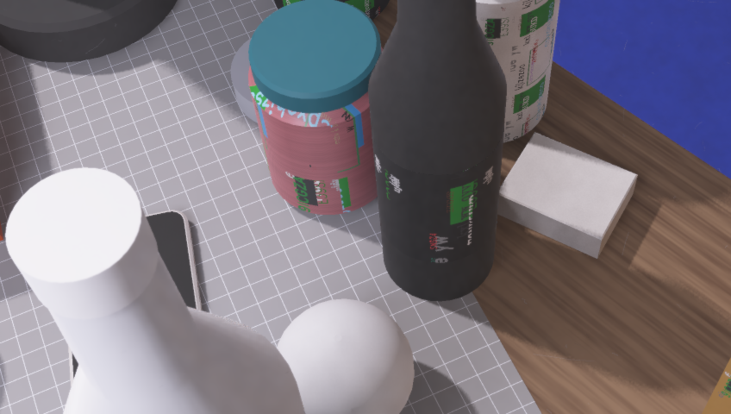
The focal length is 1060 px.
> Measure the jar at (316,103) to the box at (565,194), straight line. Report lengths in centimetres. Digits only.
14.9
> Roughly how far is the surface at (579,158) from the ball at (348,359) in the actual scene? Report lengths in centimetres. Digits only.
18.9
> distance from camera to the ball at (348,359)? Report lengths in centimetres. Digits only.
47.2
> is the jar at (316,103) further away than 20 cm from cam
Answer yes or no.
yes
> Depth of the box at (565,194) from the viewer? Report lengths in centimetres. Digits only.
56.7
